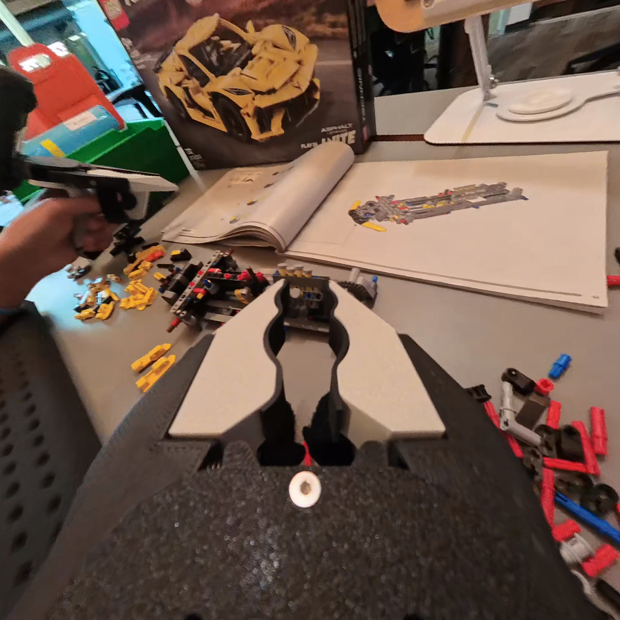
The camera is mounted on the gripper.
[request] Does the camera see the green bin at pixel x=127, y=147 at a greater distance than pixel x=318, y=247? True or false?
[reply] true
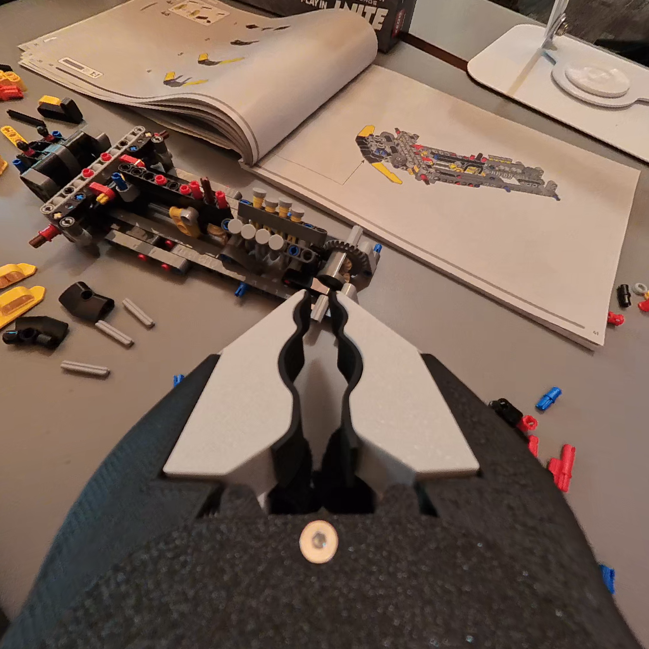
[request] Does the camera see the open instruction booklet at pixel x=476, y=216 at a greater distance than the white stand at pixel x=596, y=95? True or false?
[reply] false
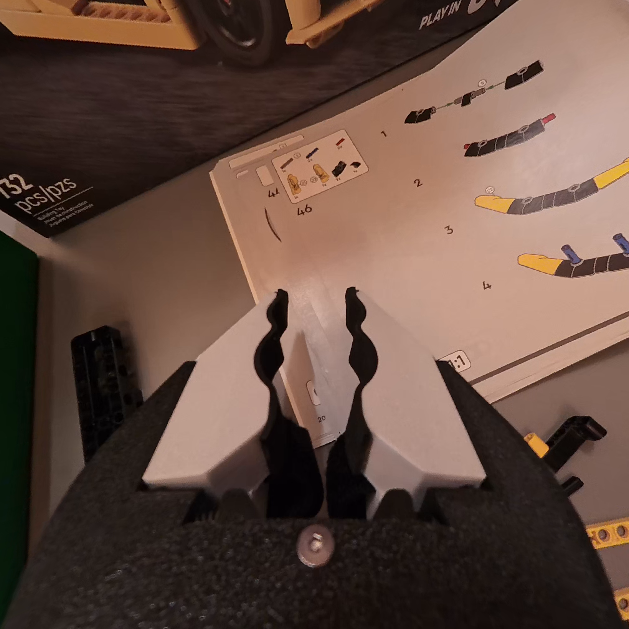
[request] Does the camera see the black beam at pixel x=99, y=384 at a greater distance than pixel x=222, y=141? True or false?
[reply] false
